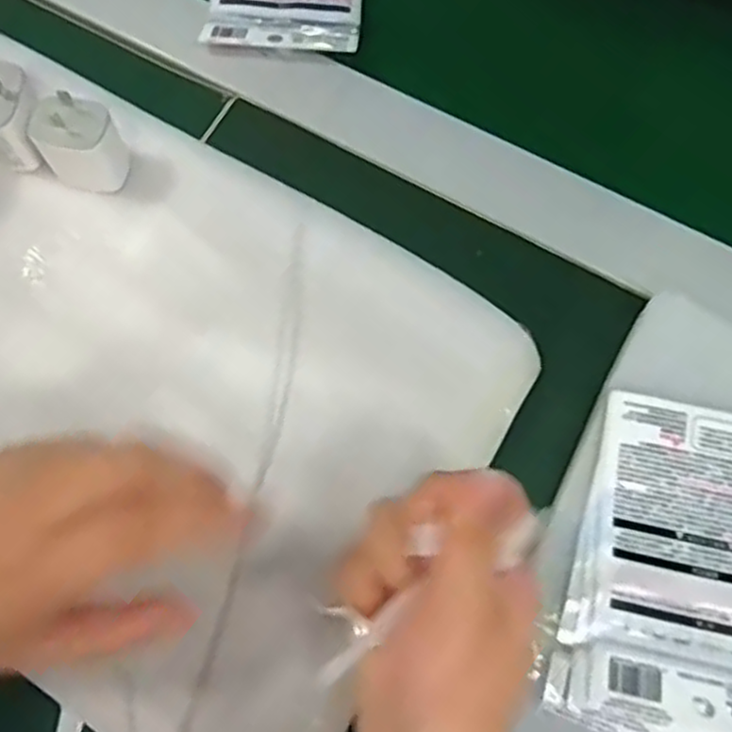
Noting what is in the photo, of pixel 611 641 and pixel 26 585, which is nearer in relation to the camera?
pixel 26 585

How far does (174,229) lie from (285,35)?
145 millimetres

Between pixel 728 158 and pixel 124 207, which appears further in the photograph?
pixel 728 158

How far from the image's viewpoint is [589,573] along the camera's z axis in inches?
14.18

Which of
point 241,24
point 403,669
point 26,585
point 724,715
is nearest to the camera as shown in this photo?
point 26,585

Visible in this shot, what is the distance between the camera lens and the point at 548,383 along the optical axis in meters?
0.405

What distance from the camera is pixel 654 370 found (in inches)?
15.03

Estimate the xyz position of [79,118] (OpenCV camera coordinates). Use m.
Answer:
(-0.146, -0.127, 0.351)

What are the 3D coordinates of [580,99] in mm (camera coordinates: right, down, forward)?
(181, -228, 624)

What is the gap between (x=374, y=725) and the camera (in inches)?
11.10

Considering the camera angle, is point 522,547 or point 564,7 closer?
point 522,547

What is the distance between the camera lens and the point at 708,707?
34.7cm

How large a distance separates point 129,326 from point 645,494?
0.271 metres

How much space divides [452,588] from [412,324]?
0.134 metres

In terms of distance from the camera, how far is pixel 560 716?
34.5cm

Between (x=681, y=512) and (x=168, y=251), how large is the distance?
0.950 ft

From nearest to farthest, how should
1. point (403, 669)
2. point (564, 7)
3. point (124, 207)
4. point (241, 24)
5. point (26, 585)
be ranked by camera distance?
point (26, 585), point (403, 669), point (124, 207), point (241, 24), point (564, 7)

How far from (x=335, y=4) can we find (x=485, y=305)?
218 millimetres

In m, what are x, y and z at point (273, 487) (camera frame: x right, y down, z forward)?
(-0.045, 0.057, 0.354)

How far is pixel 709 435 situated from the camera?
1.239 ft

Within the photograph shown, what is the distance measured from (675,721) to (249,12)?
43.7 cm

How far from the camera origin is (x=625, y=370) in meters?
0.386

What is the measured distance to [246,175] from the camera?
0.400 m
